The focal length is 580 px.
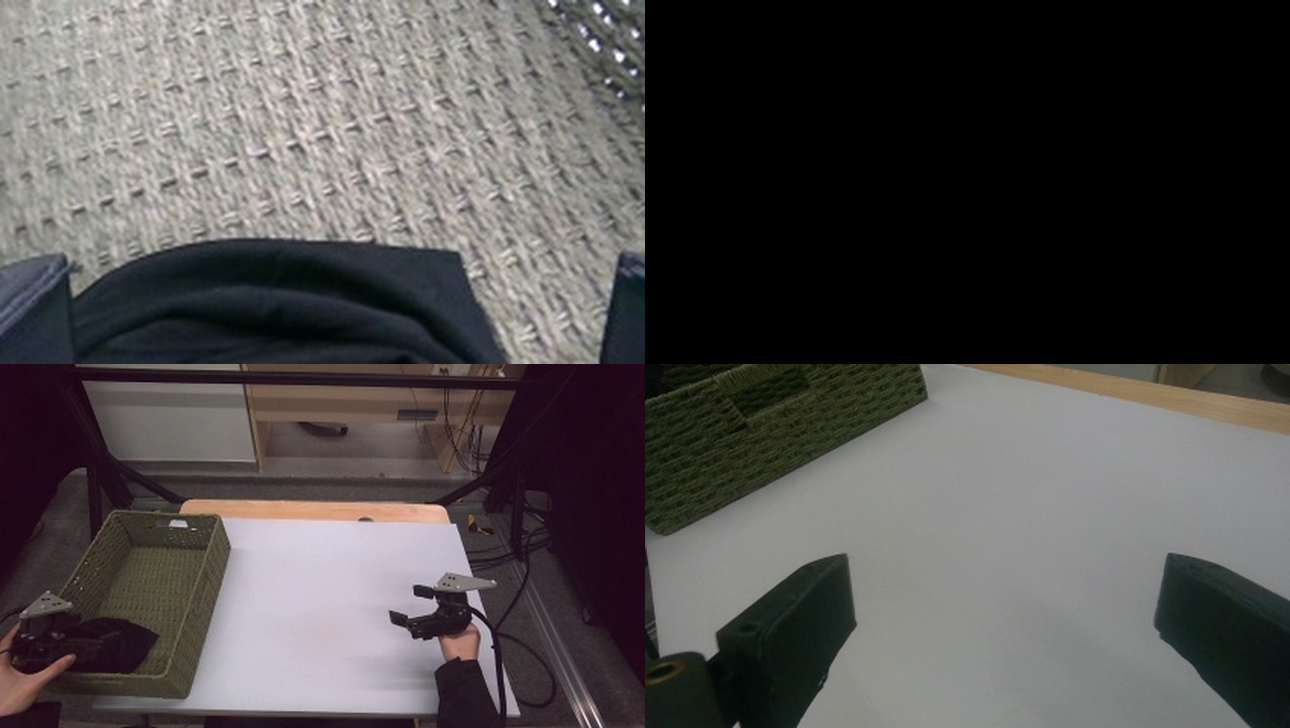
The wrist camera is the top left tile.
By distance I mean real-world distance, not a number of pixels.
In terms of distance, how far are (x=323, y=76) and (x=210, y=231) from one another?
0.082 m

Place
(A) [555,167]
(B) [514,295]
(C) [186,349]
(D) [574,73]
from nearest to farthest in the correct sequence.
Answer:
(C) [186,349]
(B) [514,295]
(A) [555,167]
(D) [574,73]

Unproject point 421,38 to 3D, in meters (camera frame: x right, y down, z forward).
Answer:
(0.043, -0.061, 0.262)

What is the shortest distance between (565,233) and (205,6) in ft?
0.589

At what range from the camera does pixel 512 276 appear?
0.209 meters

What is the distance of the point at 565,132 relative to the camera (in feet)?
0.783

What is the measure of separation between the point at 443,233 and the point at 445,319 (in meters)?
0.073

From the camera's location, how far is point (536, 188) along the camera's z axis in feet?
0.741

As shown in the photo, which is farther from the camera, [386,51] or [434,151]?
[386,51]

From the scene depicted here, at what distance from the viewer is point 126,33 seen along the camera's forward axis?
0.848ft

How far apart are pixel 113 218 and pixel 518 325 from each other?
15.1 cm

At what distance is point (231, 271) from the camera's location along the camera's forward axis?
14.9cm

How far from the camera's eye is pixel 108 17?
10.35 inches

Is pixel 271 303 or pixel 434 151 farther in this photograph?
pixel 434 151

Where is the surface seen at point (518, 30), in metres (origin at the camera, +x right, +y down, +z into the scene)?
(0.084, -0.065, 0.263)

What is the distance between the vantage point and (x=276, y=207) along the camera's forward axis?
218 millimetres

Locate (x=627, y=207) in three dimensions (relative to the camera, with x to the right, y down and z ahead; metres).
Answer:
(0.113, 0.010, 0.221)

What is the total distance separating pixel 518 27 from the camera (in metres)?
0.264

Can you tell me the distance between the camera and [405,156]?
0.230m

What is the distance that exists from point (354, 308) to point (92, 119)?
15.5cm

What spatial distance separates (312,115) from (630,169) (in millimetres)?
125

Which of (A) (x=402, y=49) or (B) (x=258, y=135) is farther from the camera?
(A) (x=402, y=49)

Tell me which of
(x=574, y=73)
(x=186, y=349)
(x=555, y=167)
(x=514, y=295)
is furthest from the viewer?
(x=574, y=73)
